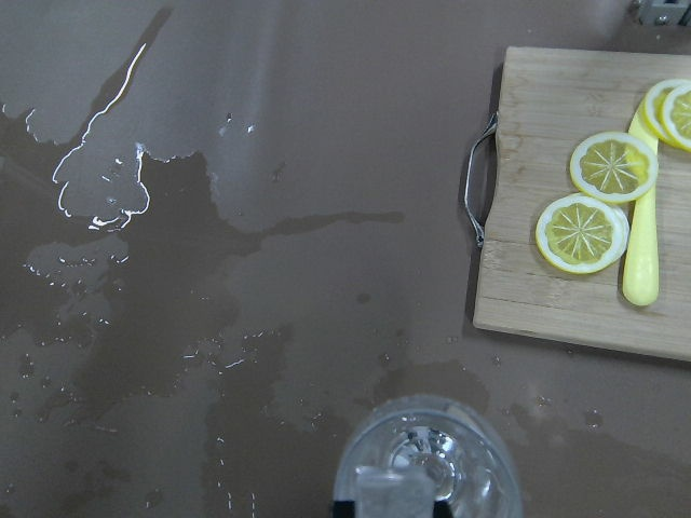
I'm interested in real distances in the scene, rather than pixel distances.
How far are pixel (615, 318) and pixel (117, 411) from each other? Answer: 0.379 m.
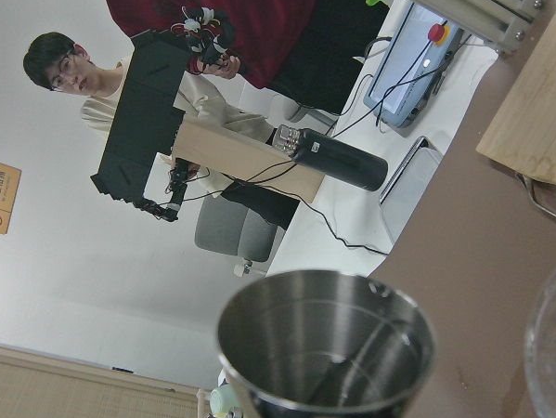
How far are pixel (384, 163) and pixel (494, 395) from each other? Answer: 0.552 m.
